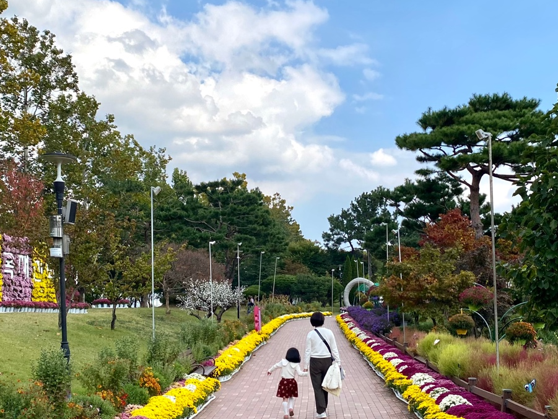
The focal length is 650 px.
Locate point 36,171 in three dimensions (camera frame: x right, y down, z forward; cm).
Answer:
(-1713, -274, 4613)

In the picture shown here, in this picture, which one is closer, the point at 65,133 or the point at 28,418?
the point at 28,418

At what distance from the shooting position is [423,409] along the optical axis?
10695 mm

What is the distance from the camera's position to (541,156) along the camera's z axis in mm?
8550

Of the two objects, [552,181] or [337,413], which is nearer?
[552,181]

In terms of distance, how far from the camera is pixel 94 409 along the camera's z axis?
9529 mm

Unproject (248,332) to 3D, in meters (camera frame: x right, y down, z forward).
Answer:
(-1.41, 5.62, 30.34)

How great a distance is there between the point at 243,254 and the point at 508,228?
54.1m

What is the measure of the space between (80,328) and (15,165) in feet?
68.0

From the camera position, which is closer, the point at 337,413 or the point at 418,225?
the point at 337,413

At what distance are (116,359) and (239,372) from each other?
291 inches

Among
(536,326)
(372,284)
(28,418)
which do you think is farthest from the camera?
(372,284)

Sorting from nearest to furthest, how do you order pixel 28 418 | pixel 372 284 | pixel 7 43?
pixel 28 418 < pixel 7 43 < pixel 372 284

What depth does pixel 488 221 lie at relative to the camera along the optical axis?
38404 millimetres

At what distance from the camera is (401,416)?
1152 cm

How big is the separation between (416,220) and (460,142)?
1143 centimetres

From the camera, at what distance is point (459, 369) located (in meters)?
13.0

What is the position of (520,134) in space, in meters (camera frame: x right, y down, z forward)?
(12.42, -3.85, 32.95)

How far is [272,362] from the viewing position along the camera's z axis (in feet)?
69.1

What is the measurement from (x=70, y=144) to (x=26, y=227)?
42.1 ft

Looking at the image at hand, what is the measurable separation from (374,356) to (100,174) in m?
38.7

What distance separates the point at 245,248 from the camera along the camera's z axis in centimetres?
6112

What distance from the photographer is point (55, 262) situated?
30.6 m
